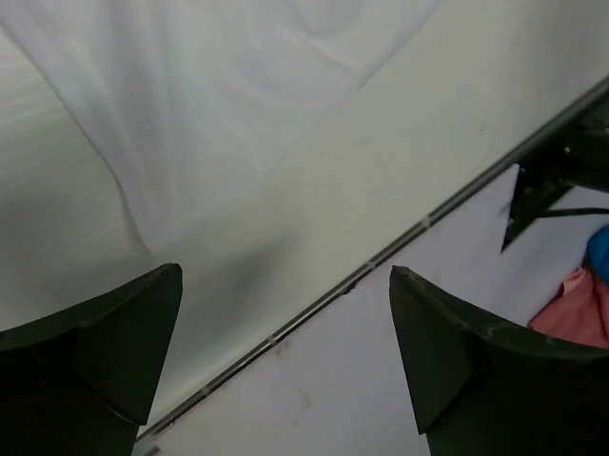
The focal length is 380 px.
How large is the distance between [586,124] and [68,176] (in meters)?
0.500

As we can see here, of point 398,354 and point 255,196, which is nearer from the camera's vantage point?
point 255,196

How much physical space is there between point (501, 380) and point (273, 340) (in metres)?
0.197

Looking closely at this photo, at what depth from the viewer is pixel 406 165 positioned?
0.881 feet

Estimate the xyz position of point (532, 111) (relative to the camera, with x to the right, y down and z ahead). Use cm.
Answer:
(22.1, -11.3, 34.8)

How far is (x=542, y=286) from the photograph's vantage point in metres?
0.558

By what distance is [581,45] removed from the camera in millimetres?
358

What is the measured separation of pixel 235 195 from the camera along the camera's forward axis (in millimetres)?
195

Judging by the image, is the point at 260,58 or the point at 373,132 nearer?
the point at 260,58

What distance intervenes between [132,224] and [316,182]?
105mm

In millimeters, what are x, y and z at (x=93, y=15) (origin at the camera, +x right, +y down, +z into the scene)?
(-74, -78, 134)

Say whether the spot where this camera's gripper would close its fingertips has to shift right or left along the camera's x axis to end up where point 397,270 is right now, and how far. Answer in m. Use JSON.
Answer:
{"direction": "right", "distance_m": 0.043}

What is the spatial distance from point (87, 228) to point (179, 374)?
4.13 inches

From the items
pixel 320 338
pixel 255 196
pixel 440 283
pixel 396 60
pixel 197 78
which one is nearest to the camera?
pixel 197 78

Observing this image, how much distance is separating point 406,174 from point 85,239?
0.687 ft

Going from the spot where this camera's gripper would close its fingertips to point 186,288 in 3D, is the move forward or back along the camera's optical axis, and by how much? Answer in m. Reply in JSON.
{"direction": "forward", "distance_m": 0.049}

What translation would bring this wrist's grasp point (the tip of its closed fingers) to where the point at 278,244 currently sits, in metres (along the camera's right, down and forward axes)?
(-0.006, -0.009, 0.075)

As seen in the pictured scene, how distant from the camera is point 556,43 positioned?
12.94 inches

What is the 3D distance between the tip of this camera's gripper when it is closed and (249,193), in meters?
0.066

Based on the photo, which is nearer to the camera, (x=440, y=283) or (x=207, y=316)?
(x=207, y=316)

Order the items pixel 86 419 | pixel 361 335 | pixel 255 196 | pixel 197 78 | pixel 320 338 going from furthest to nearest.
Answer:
pixel 361 335 > pixel 320 338 > pixel 255 196 > pixel 197 78 > pixel 86 419

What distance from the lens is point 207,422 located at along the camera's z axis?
0.787ft

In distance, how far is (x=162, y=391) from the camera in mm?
213

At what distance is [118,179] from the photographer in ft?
0.522

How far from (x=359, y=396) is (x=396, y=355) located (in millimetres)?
52

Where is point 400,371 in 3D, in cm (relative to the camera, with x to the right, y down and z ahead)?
(10.4, 14.2, 37.6)

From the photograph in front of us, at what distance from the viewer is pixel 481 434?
0.248 ft
